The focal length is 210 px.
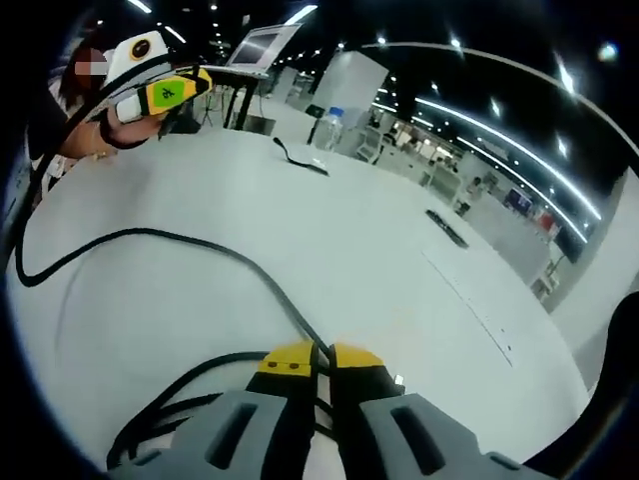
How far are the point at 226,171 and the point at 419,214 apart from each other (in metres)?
0.44

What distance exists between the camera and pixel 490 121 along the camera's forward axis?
3.04 meters

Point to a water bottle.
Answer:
(332, 128)

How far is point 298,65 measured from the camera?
376.3cm

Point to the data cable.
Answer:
(191, 241)

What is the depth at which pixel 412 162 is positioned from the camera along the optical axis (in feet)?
8.19

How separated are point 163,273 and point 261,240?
3.82 inches

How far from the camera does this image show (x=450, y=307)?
22.7 cm

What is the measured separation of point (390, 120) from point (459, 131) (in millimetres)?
1787

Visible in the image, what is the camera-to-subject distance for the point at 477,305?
257 mm

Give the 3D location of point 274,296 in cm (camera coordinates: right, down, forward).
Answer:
(-4.2, 4.1, 14.9)

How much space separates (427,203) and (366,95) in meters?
4.62

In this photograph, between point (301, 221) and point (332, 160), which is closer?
point (301, 221)

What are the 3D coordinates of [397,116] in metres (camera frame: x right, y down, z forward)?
(1.612, -3.010, 4.313)

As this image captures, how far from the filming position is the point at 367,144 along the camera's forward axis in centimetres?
306.0

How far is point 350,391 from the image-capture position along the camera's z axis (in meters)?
0.06

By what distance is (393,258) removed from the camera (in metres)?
0.27

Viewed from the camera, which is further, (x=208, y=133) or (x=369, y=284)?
(x=208, y=133)

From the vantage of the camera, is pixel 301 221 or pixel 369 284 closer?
pixel 369 284
